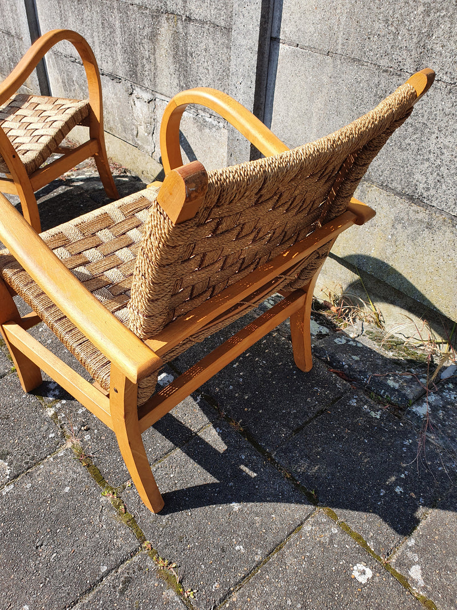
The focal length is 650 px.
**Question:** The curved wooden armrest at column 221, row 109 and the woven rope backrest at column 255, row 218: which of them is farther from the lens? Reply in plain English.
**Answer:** From the camera's viewpoint, the farther of the curved wooden armrest at column 221, row 109 and the woven rope backrest at column 255, row 218 is the curved wooden armrest.

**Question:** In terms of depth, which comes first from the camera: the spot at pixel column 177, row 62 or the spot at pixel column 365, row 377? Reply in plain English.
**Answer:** Comparing the spot at pixel column 177, row 62 with the spot at pixel column 365, row 377, the nearer to the camera is the spot at pixel column 365, row 377.

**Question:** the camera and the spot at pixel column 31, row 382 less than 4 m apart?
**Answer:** Yes

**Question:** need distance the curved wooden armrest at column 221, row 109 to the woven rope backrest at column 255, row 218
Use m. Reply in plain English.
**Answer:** The distance separating the curved wooden armrest at column 221, row 109 and the woven rope backrest at column 255, row 218 is roughly 0.6 m.

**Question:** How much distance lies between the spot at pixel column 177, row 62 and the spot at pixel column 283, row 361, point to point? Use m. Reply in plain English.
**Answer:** The spot at pixel column 283, row 361 lies at a distance from the spot at pixel column 177, row 62 of about 1.4 m.

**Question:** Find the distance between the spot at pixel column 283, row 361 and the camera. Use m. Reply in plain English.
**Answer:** The spot at pixel column 283, row 361 lies at roughly 2.2 m from the camera.

